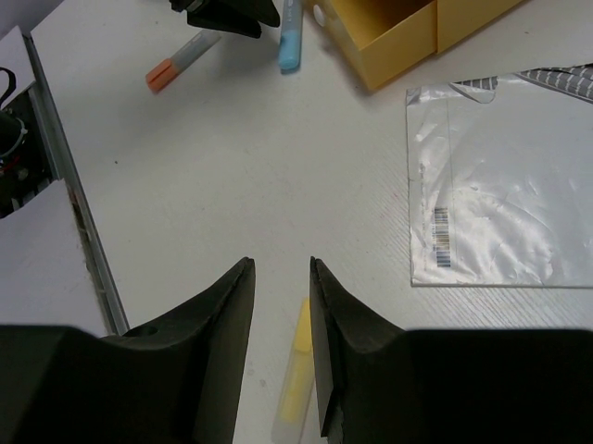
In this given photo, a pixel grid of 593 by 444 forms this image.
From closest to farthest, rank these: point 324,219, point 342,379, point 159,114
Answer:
point 342,379 → point 324,219 → point 159,114

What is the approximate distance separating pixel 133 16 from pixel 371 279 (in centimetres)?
56.0

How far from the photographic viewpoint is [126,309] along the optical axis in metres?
0.393

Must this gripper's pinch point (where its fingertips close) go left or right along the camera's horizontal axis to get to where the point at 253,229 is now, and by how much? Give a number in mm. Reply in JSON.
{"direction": "left", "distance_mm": 37}

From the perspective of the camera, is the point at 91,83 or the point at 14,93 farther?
the point at 14,93

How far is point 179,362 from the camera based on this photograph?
58 mm

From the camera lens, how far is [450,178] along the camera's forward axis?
0.307 meters

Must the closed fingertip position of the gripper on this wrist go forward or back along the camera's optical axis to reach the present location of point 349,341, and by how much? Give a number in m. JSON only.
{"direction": "back", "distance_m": 0.083}

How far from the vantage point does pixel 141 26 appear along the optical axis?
552 millimetres

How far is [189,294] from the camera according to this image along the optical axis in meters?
0.370

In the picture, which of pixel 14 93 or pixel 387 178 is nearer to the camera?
pixel 387 178

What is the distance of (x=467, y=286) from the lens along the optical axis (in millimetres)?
280

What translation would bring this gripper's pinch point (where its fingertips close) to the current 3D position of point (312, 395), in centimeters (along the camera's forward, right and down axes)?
(14.6, 1.9, 12.1)

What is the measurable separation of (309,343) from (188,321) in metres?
0.230

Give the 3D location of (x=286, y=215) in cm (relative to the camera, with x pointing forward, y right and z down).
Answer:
(35.8, -1.0, -1.1)

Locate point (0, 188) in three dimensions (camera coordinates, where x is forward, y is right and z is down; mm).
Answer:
(531, -439, -58)

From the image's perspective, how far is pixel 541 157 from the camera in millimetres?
285

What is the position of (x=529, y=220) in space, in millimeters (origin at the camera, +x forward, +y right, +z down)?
(276, 179, -5)

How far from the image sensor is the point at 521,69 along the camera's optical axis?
1.044ft

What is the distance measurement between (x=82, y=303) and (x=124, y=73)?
0.336 m

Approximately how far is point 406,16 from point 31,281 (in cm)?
54.2

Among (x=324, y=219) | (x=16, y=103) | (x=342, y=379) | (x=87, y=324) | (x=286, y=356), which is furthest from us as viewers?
(x=16, y=103)

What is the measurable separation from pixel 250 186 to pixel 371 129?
136 millimetres

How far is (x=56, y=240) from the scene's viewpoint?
46.1cm

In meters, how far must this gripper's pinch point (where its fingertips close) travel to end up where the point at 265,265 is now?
0.202

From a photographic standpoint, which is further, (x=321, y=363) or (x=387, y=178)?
(x=387, y=178)

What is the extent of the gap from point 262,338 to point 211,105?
0.284 m
